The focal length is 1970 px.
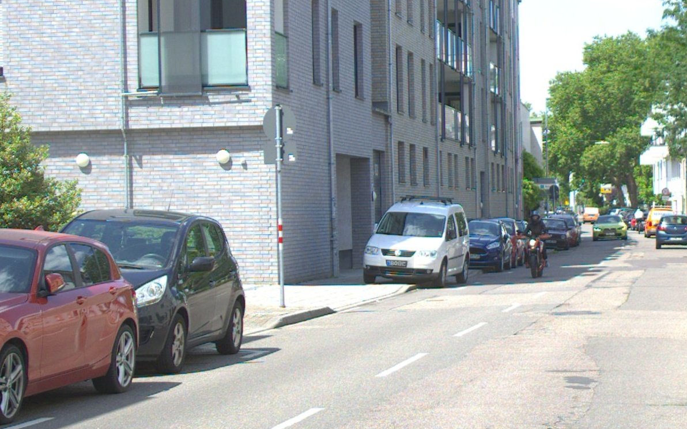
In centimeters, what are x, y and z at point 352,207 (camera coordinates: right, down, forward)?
(24, -19, 5347)

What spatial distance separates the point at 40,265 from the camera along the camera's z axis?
58.3 ft

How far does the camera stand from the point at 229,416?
14722 mm

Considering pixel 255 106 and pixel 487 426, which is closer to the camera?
pixel 487 426

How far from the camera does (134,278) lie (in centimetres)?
1794

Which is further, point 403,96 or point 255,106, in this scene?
point 403,96

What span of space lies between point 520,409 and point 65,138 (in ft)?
91.7

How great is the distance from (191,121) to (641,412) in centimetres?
2692

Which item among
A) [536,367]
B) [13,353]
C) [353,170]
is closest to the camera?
[13,353]

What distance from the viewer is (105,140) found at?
41.4 meters

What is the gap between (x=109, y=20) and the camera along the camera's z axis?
135ft

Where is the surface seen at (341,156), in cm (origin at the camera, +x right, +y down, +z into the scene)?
(-4, -135, 4650)

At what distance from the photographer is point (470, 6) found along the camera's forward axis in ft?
258

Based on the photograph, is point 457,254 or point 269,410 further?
point 457,254

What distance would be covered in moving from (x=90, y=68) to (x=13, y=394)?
26898mm

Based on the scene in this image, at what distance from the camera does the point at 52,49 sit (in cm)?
4141

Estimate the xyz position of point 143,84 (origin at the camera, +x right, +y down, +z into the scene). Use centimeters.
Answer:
(-415, -268, 4109)

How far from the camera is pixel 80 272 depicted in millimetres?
17671

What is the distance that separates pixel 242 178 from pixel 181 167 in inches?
52.3

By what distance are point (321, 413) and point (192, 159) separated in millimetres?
26810

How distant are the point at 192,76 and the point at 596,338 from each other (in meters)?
19.4

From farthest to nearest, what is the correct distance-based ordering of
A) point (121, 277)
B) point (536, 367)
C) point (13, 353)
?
1. point (536, 367)
2. point (121, 277)
3. point (13, 353)

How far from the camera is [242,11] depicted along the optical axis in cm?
4742
